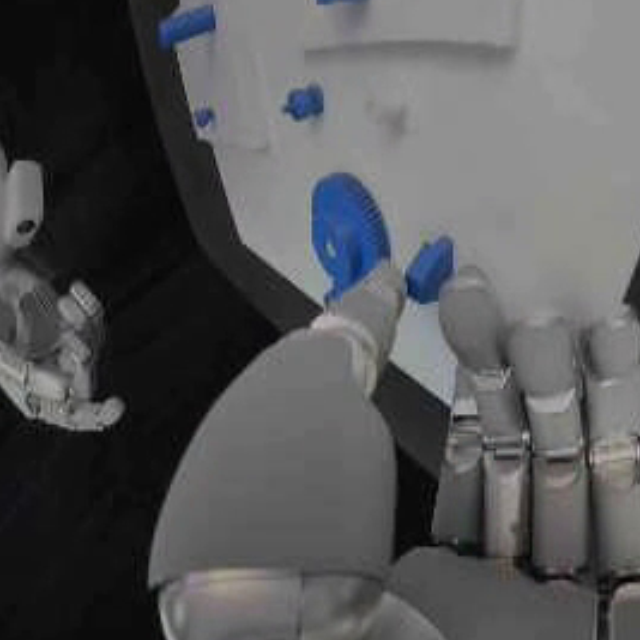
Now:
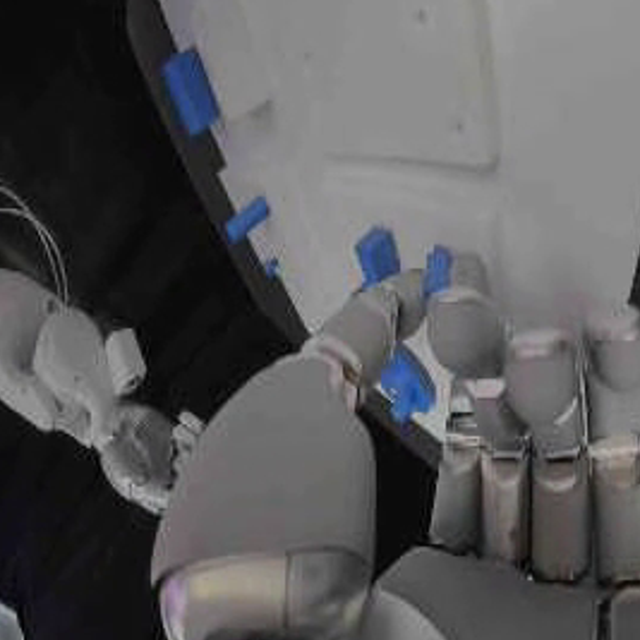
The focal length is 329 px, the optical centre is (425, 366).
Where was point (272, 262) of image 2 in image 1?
[204, 113]
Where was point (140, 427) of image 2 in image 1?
[27, 298]
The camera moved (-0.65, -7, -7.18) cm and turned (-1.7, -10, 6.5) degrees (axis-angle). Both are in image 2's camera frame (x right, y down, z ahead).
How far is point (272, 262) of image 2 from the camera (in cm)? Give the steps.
Match in image 1: (204, 113)
Lens distortion: too large to triangulate
Estimated depth ≈ 29.1 cm
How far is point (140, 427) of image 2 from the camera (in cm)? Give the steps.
Match in image 1: (27, 298)
Lens distortion: too large to triangulate
Estimated depth ≈ 28.1 cm
